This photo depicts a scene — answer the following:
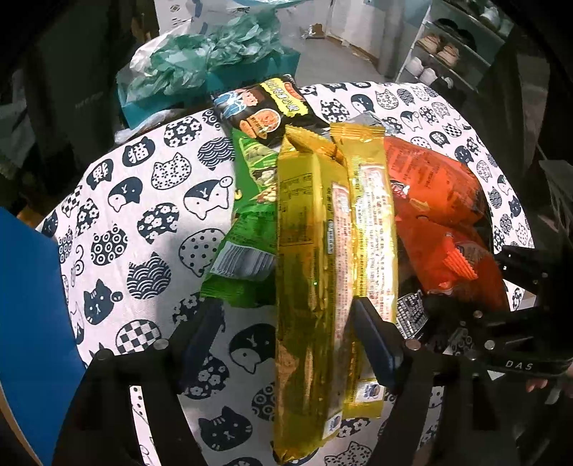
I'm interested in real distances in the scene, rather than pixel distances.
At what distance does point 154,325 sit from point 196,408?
0.07 metres

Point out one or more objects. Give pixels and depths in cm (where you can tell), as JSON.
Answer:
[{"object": "green snack bag", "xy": [250, 222], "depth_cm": 13.5}, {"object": "shoe rack", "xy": [447, 53]}, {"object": "cat-print tablecloth", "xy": [143, 222], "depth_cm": 16.3}, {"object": "blue board", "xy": [28, 305]}]

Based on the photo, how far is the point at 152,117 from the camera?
261 mm

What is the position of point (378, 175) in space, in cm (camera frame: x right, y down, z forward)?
(5.9, -4.2, 12.6)

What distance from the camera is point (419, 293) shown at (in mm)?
141

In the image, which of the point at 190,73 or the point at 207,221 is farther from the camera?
the point at 190,73

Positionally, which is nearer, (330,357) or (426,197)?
(330,357)

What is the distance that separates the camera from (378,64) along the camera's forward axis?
3.219 feet

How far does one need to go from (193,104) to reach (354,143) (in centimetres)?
30.5

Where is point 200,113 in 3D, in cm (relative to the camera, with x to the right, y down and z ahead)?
(-9.1, -13.8, 19.5)

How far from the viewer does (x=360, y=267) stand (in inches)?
4.62

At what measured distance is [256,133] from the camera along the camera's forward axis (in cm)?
17.9

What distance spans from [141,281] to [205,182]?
0.341 ft

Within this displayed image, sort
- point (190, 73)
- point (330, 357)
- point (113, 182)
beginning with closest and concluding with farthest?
point (330, 357) < point (113, 182) < point (190, 73)

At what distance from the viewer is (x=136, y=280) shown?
0.474ft

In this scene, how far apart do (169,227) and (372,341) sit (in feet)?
0.56

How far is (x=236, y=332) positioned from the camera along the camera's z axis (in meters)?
0.15

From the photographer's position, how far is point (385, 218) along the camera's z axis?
121mm
